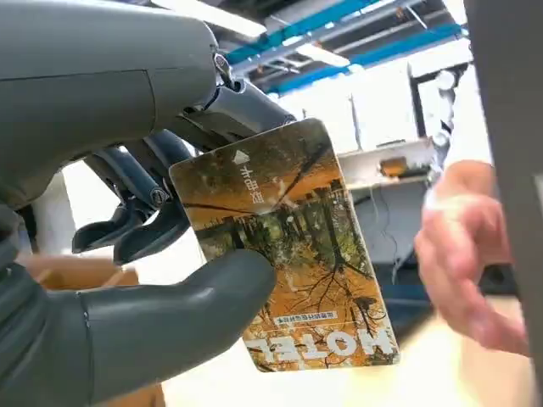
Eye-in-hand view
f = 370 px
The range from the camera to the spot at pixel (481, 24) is 134mm.
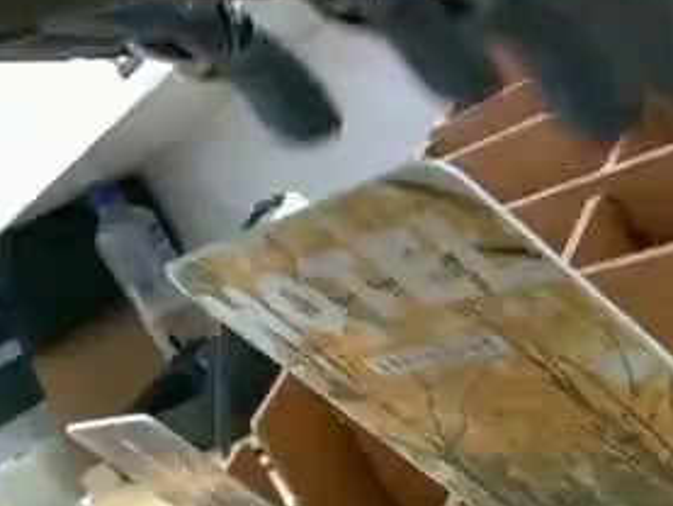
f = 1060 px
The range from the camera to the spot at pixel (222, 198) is 948mm.
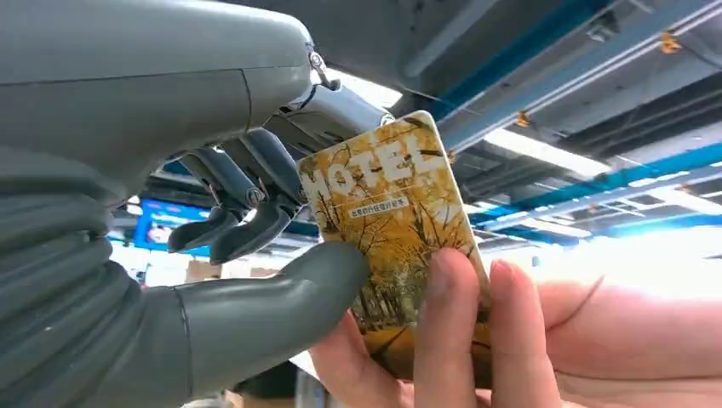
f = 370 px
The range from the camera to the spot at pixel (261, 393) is 830mm.
